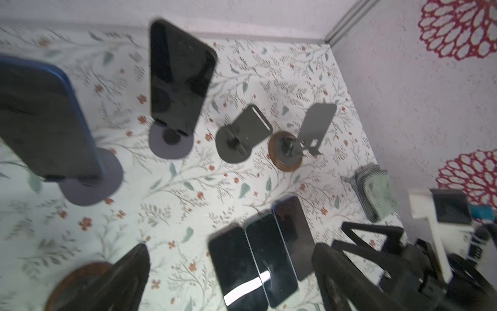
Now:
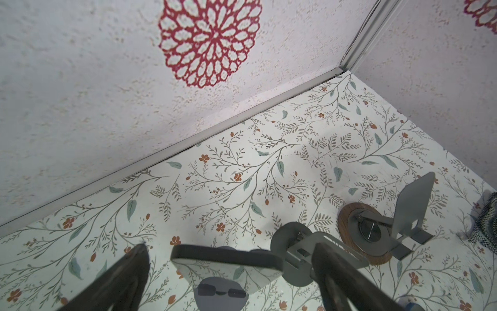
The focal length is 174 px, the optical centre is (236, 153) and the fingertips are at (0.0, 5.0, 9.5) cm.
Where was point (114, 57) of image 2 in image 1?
out of view
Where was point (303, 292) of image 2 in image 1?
[228, 166]
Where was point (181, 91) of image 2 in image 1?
out of view
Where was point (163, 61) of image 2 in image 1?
out of view
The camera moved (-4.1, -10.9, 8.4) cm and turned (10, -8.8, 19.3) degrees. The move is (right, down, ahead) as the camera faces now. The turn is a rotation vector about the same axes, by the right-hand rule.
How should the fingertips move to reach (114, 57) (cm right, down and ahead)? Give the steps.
Same point in image 1: out of view, so can't triangulate
Depth by eye ≈ 19.9 cm
Right of the camera ≈ -13.9 cm
Down from the camera ≈ -10.3 cm
Offset = (right, down, depth) - fingertips = (-13.9, -10.3, 19.9) - (0.0, 5.0, 9.5) = (-13.9, -15.3, 10.4) cm
Between the fingers? no
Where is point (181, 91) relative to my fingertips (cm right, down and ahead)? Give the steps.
Same point in image 1: out of view, so can't triangulate
Depth by eye ≈ 28.6 cm
Right of the camera ≈ -9.1 cm
Down from the camera ≈ -9.6 cm
Offset = (right, down, depth) - fingertips = (-9.1, -9.6, 28.6) - (0.0, 5.0, 9.5) = (-9.1, -14.6, 19.1) cm
Between the fingers? no
